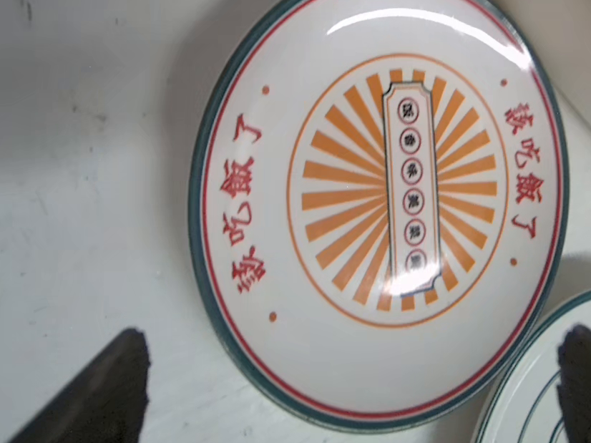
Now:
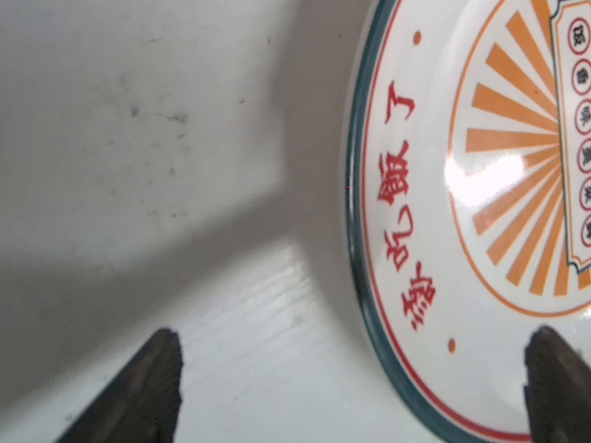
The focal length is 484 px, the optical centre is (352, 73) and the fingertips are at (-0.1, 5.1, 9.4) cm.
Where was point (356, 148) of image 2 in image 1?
[203, 147]
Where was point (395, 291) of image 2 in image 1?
[227, 259]
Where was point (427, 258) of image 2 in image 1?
[261, 245]
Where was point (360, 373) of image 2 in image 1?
[197, 320]
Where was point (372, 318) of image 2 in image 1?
[202, 271]
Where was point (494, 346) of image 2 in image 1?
[313, 331]
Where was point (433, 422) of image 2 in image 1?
[247, 370]
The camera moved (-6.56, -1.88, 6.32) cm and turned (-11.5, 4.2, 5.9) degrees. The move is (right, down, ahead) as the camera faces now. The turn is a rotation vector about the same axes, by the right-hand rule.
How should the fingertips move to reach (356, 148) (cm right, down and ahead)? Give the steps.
Match in image 1: (203, 147)
Lens distortion: small
Corrected for the turn = (203, 147) rotated by (11.5, -4.2, -5.9) degrees = (169, 67)
Shift in x = 169 - 356 = -187 px
Pixels from centre = 169 - 352 = -183 px
Depth = (focal length * move right - pixels from centre * move ahead) / shift = (484 * (-6.56) - (-183) * 6.32) / (-187) = (-3175.04 - (-1156.56)) / (-187) = -2018.48 / (-187) = 10.8 cm
Right of the camera = (x - centre x) * depth / focal length = (356 - 352) * 10.8 / 484 = 0.1 cm
Down from the camera = (y - centre y) * depth / focal length = (148 - 73) * 10.8 / 484 = 1.7 cm
From the fingertips = (right, down, depth) - fingertips = (0.1, 1.7, 10.8) - (-0.1, 5.1, 9.4) = (0.2, -3.4, 1.4) cm
Between the fingers? no
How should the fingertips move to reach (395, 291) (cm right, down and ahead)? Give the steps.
Match in image 1: (227, 259)
Lens distortion: small
Corrected for the turn = (227, 259) rotated by (11.5, -4.2, -5.9) degrees = (211, 170)
Shift in x = 211 - 395 = -184 px
Pixels from centre = 211 - 352 = -141 px
Depth = (focal length * move right - pixels from centre * move ahead) / shift = (484 * (-6.56) - (-141) * 6.32) / (-184) = (-3175.04 - (-891.12)) / (-184) = -2283.92 / (-184) = 12.4 cm
Right of the camera ≈ 1.1 cm
Down from the camera ≈ 5.2 cm
From the fingertips = (right, down, depth) - fingertips = (1.1, 5.2, 12.4) - (-0.1, 5.1, 9.4) = (1.2, 0.1, 3.0) cm
Between the fingers? no
